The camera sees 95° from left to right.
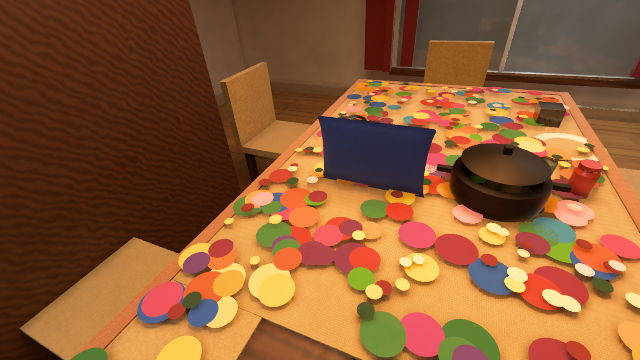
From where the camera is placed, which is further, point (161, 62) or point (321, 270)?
point (161, 62)

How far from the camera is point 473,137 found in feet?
4.478

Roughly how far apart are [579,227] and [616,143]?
2752mm

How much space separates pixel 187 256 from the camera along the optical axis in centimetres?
88.0

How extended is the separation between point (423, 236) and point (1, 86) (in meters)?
1.373

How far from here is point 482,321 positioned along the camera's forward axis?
26.71 inches

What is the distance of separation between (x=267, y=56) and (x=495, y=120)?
371.0cm

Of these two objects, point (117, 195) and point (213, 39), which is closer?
point (117, 195)

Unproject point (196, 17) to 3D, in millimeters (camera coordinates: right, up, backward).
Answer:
(-1549, 2038, -3681)

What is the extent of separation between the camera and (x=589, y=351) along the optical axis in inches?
24.17

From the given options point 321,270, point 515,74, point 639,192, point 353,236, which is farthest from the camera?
point 515,74

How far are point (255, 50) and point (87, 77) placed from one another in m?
3.682

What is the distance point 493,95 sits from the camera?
1.800m

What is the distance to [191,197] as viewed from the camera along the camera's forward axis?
5.583 feet

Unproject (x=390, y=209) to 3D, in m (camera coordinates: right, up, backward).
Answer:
(0.239, -0.100, -0.995)

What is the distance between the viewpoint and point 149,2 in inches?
50.01

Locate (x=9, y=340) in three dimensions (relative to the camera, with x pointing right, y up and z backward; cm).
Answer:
(-110.2, -57.0, -104.2)

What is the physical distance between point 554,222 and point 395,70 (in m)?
3.069

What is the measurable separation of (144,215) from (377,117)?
1299 millimetres

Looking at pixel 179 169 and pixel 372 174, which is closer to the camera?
pixel 372 174

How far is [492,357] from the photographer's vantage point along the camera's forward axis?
1.988 feet

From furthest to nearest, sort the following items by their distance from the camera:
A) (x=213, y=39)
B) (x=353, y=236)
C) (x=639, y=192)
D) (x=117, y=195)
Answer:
(x=213, y=39)
(x=639, y=192)
(x=117, y=195)
(x=353, y=236)

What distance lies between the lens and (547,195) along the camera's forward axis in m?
0.893
